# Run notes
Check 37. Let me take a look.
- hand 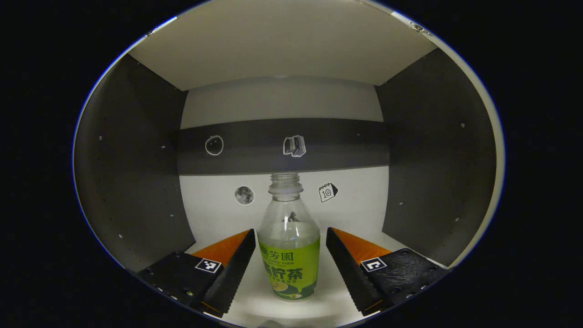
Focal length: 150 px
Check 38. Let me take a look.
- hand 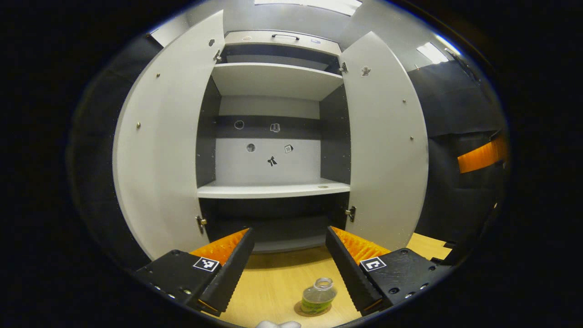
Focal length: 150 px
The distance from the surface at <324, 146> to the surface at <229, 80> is 19.1in.
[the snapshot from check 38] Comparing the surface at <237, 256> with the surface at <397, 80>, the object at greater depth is the surface at <397, 80>.
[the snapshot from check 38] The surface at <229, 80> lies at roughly 15.8in from the camera.
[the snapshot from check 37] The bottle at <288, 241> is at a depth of 4.4in.
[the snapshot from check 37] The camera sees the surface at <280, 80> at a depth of 9.0in.
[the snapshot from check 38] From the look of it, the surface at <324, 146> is 24.2in from the camera.
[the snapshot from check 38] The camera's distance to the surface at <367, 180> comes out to 14.2in.
